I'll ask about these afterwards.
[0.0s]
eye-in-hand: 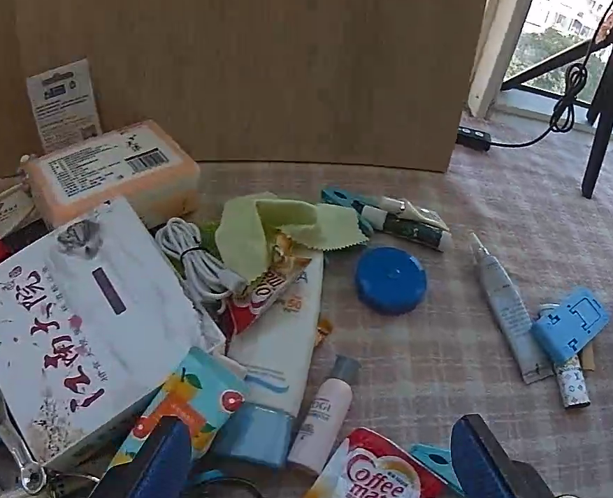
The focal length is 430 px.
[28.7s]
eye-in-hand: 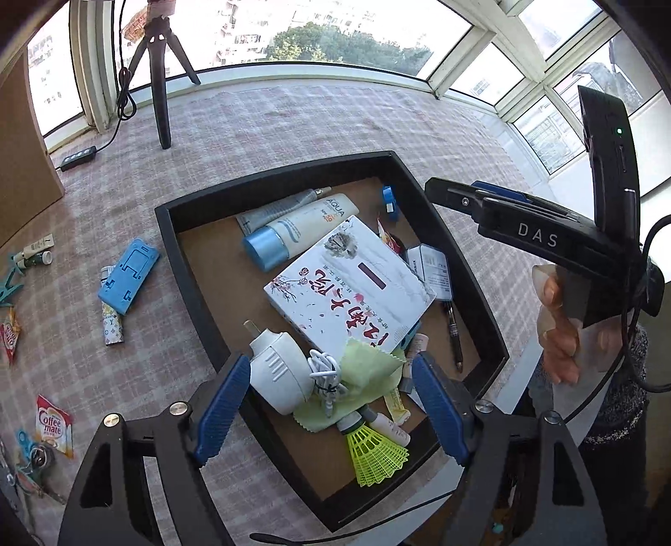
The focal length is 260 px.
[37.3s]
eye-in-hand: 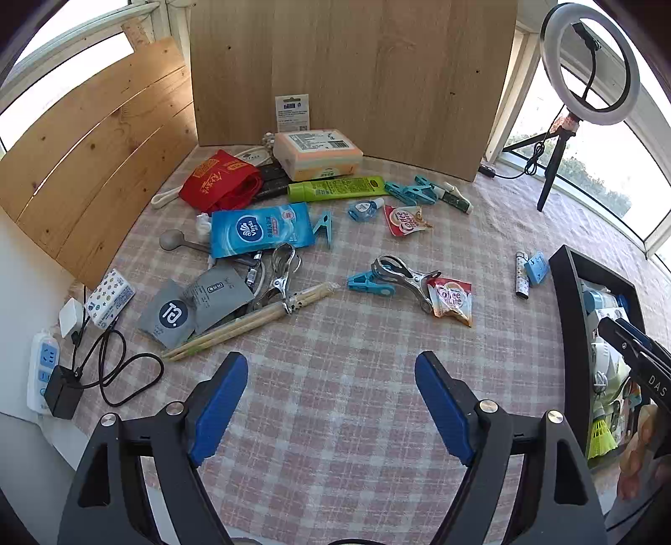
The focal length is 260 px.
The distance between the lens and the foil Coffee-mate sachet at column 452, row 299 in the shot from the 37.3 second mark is 256 mm.
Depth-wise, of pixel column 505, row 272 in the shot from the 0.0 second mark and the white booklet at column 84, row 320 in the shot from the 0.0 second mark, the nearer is the white booklet at column 84, row 320 in the shot from the 0.0 second mark.
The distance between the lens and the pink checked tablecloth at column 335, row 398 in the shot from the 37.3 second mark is 209 mm.
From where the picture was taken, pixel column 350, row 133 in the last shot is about 381 mm away.
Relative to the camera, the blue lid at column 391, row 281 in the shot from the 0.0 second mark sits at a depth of 254 mm.
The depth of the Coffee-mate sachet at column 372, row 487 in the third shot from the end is 178 mm.
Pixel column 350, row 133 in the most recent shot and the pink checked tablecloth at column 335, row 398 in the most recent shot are 397 mm apart.
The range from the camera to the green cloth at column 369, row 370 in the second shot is 209 mm.
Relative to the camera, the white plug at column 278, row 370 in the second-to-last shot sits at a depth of 178 mm.
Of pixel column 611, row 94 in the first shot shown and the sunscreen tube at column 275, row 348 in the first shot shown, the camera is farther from pixel column 611, row 94 in the first shot shown.
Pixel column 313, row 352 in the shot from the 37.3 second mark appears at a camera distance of 230 mm.
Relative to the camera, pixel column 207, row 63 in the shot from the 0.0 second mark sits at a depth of 303 mm.
